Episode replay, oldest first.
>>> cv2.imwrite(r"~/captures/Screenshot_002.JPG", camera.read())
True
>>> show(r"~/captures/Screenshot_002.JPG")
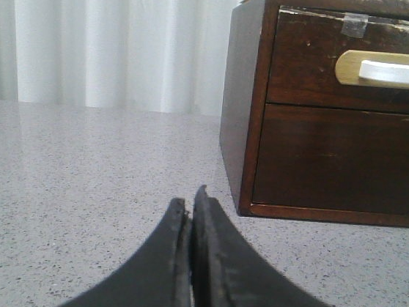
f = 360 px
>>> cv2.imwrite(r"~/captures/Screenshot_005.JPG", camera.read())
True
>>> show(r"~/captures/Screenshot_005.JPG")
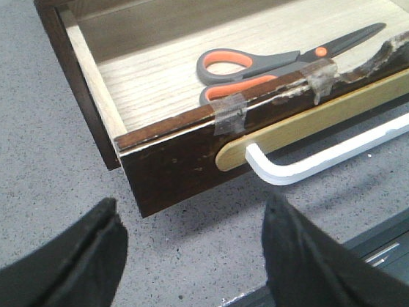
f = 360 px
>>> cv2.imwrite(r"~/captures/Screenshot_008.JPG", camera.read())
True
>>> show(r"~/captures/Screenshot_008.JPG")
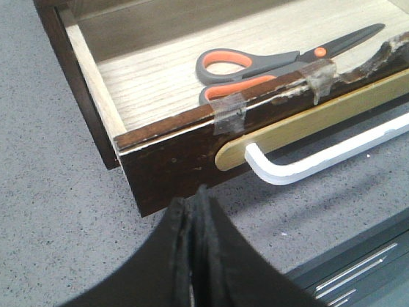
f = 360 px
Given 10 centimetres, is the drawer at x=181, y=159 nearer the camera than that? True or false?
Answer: False.
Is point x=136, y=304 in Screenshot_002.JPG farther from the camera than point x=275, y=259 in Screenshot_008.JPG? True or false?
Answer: False.
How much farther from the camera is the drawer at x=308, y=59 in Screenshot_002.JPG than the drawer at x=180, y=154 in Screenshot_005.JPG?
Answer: 10.6 centimetres.
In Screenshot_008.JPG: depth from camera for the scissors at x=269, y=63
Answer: 30.5 centimetres.
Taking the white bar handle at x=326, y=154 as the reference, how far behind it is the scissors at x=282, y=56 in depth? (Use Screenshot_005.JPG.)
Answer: 9.0 centimetres.
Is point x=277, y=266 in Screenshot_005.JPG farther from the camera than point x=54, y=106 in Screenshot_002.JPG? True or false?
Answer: False.
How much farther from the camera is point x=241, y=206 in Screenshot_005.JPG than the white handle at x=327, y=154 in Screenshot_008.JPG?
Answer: 14.6 centimetres.
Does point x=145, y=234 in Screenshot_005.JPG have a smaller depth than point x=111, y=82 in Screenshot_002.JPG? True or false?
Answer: True.
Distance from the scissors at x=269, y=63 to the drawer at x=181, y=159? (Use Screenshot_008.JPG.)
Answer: 14.3 centimetres.
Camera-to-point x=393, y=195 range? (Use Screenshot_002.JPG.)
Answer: 35.7 centimetres.
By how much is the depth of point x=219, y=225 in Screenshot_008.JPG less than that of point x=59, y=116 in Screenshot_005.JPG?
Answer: 36.2 centimetres.
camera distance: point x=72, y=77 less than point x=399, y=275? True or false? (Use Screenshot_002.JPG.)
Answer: False.
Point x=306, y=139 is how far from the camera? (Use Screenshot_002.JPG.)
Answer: 33.5 centimetres.
